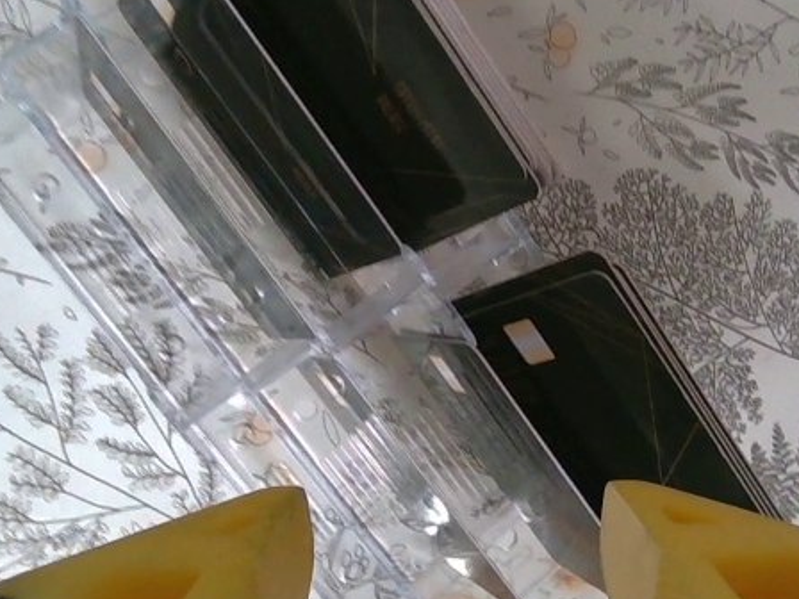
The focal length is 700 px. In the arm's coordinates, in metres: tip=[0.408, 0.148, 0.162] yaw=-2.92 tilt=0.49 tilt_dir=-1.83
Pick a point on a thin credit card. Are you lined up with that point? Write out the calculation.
Thin credit card: pixel (569, 339)
Going straight down, the gripper lands at: (348, 356)
Error right in the picture: about 0.037 m
Error up in the picture: about 0.015 m
Picture right, in the arm's axes = (cos(yaw), sin(yaw)) = (cos(-2.92), sin(-2.92)) = (-0.976, -0.220)
Picture up, in the arm's axes = (-sin(yaw), cos(yaw)) = (0.220, -0.976)
Move = error right * picture right + error up * picture up = 0.037 * (-0.976, -0.220) + 0.015 * (0.220, -0.976) = (-0.033, -0.023) m
Target = tip + move = (0.408, 0.148) + (-0.033, -0.023) = (0.375, 0.125) m
Distance to move = sqrt((-0.033)^2 + (-0.023)^2) = 0.040 m
Lined up (within 0.02 m)? 0.040 >= 0.02, so no
